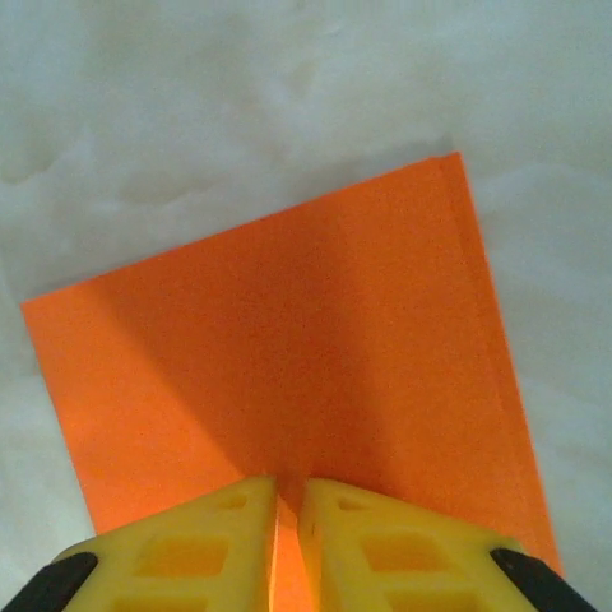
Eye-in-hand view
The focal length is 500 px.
Along the hand's own axes, what displacement gets it to the orange sheet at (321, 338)? Answer in meters. A rough figure will do.
Right: 0.00m, then up: 0.03m, then forward: 0.00m.
